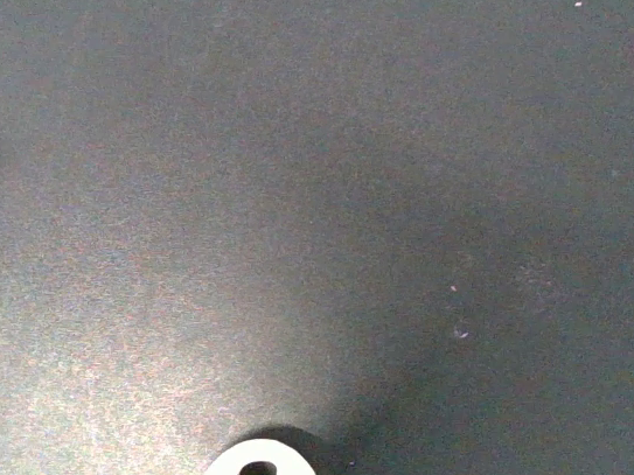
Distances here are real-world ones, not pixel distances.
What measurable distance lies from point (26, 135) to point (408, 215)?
0.098m

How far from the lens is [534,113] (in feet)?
0.364

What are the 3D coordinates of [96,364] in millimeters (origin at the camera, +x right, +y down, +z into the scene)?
(-55, 32, 121)

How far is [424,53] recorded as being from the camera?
0.373 ft

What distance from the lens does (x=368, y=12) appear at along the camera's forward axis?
11.5 cm

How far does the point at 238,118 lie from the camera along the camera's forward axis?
118mm

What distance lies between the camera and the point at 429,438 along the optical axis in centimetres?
11.2

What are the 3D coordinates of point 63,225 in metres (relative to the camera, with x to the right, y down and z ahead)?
(-0.064, -0.003, 0.123)

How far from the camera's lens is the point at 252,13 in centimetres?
11.8

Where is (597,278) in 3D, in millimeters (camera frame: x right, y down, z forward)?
(58, 9, 109)

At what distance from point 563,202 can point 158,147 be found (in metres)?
0.092

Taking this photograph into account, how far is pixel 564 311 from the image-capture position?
0.359 ft

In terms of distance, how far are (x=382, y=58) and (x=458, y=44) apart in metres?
0.016

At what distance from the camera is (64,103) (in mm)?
124

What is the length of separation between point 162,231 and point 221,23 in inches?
2.02

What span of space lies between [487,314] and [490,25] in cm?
6.2

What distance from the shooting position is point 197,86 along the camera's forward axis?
0.120 metres

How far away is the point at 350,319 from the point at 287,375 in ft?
0.064
